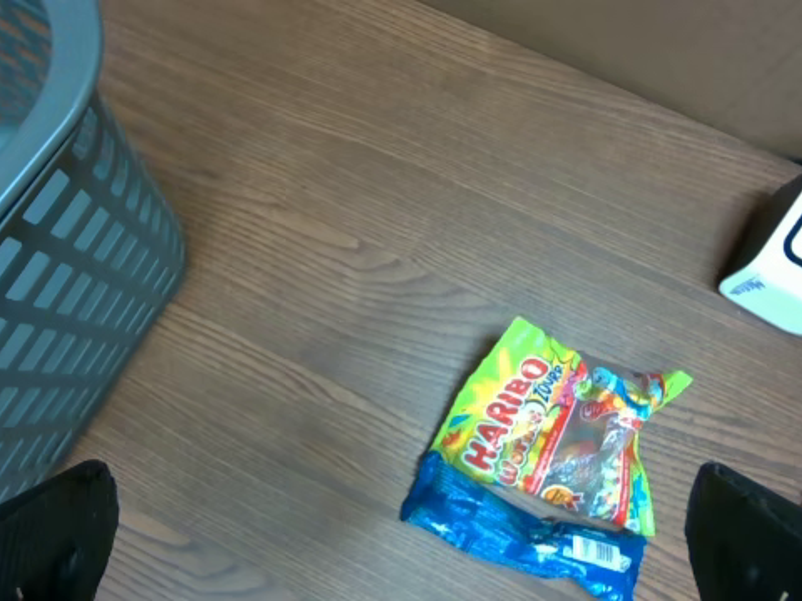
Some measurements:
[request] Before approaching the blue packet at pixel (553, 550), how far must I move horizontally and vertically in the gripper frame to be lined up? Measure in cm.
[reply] 11.9 centimetres to the right and 26.9 centimetres down
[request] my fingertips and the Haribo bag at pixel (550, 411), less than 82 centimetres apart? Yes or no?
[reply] yes
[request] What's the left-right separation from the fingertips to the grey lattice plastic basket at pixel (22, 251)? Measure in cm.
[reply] 16.6 centimetres to the left
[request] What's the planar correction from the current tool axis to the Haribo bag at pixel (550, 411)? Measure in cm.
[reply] 12.6 centimetres to the right and 20.0 centimetres down
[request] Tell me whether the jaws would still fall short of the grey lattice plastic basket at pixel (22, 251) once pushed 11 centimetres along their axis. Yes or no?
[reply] yes
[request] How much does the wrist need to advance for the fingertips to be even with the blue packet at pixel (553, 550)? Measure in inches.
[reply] 8.2 inches
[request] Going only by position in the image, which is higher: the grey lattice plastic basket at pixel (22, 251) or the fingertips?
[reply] the grey lattice plastic basket at pixel (22, 251)
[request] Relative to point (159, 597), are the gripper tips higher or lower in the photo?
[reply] higher
